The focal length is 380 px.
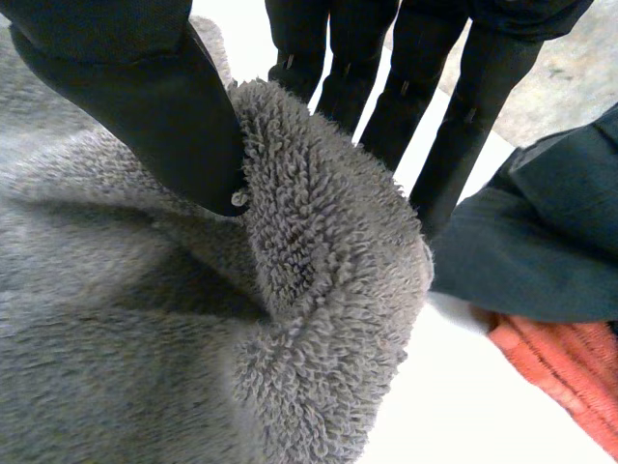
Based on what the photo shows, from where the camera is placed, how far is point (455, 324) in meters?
0.256

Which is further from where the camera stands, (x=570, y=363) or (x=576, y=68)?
(x=576, y=68)

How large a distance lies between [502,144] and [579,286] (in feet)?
1.343

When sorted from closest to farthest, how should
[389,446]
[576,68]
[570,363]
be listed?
1. [389,446]
2. [570,363]
3. [576,68]

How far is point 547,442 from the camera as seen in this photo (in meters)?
0.228

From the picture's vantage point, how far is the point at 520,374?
0.251 meters

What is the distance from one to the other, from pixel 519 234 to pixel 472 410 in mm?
112

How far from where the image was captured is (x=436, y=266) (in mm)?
241

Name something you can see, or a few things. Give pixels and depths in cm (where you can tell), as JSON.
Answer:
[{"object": "dark garment", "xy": [531, 242], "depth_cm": 23.3}, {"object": "grey towel", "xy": [319, 251]}, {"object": "orange cloth", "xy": [570, 372], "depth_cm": 23.7}]

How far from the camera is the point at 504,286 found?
21.7cm

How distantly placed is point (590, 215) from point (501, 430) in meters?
0.133

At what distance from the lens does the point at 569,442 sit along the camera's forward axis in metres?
0.234

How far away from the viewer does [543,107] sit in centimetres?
53.4

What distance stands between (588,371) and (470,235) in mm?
109

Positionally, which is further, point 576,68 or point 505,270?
point 576,68

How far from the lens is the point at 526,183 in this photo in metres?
0.235

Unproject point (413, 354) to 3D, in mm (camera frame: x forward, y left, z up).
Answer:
(228, -65, -75)

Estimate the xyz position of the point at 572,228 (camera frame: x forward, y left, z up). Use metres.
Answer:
(0.222, -0.157, 0.000)
